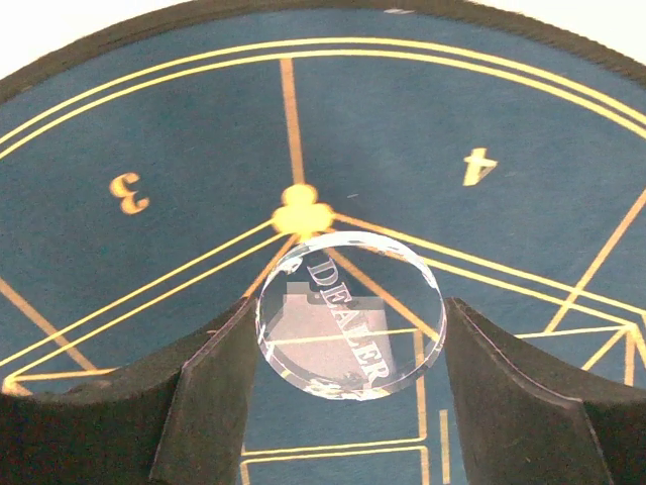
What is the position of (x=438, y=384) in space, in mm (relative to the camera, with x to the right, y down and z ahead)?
(54, 66, 198)

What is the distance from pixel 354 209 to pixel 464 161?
0.166 ft

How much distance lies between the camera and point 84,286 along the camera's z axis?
0.201m

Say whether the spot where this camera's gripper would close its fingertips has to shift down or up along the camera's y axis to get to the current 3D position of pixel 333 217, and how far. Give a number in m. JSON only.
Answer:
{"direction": "up", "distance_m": 0.031}

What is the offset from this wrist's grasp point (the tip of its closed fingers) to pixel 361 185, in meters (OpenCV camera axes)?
(0.006, -0.044, 0.035)

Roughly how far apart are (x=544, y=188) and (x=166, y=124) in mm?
161

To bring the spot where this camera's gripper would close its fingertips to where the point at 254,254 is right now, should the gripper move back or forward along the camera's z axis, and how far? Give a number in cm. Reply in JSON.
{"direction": "forward", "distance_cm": 4.4}

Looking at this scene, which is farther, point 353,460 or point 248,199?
point 353,460

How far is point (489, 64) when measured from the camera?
0.558 feet

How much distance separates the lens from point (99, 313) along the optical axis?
8.01 inches

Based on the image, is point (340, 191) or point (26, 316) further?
point (26, 316)

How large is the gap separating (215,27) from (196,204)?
2.81 inches

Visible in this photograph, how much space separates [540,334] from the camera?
7.48 inches

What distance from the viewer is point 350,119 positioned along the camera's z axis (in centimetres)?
17.8

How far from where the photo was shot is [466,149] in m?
0.177

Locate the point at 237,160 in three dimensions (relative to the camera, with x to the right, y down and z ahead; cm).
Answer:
(-3.5, -3.4, 18.5)

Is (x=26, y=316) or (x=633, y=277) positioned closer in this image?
(x=633, y=277)

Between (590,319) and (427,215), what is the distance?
3.57 inches

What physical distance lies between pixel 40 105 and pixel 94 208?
46 mm

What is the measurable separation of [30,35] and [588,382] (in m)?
0.228

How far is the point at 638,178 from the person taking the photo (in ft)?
0.570

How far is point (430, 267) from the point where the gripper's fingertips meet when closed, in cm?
5.4

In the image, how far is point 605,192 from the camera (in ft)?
0.577

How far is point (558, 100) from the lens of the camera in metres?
0.170

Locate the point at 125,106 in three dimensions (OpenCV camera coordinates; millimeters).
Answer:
(-80, -56, 185)
